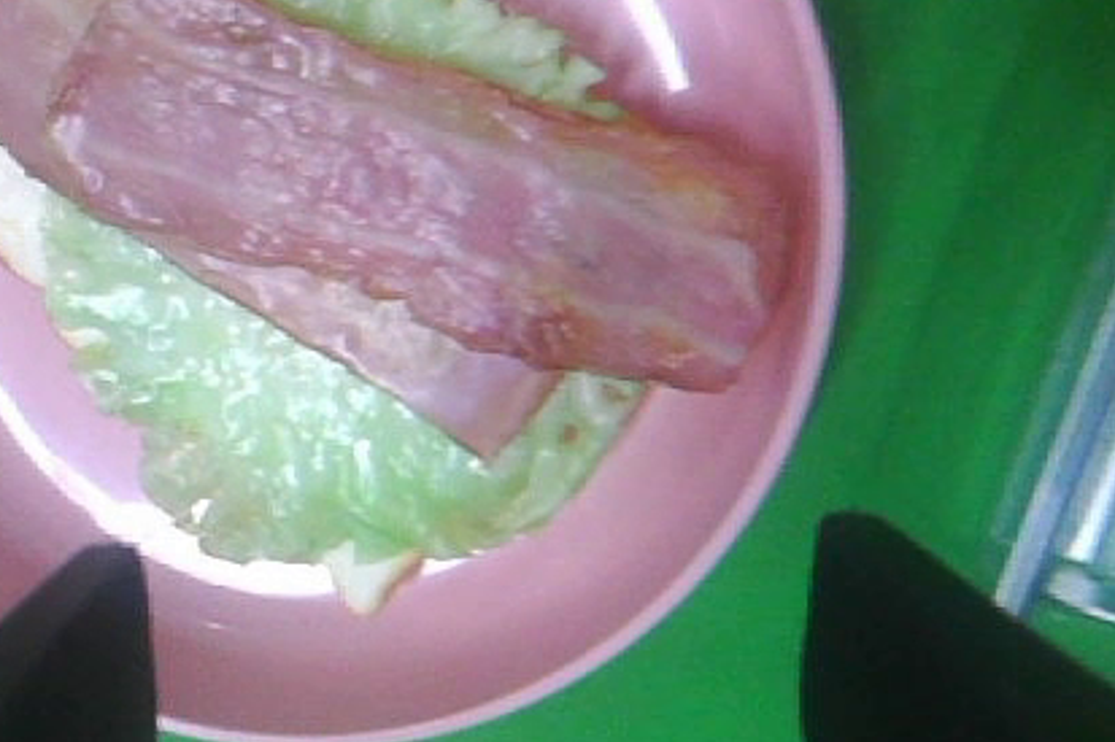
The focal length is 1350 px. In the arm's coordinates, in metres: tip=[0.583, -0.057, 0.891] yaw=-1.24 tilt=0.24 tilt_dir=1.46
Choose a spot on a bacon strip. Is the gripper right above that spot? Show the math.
Bacon strip: at (554, 238)
Where the gripper would land: (596, 278)
Gap right in the picture ≈ -0.007 m
Gap up in the picture ≈ 0.007 m
Picture right, in the arm's axes = (cos(yaw), sin(yaw)) = (cos(-1.24), sin(-1.24)) = (0.325, -0.946)
Picture up, in the arm's axes = (-sin(yaw), cos(yaw)) = (0.946, 0.325)
Move = gap right * picture right + gap up * picture up = -0.007 * (0.325, -0.946) + 0.007 * (0.946, 0.325) = (0.004, 0.009) m
Goal = tip + move = (0.583, -0.057) + (0.004, 0.009) = (0.587, -0.048) m
Length of the move = sqrt(0.004^2 + 0.009^2) = 0.010 m
Lined up (within 0.02 m)? 0.010 < 0.02, so yes
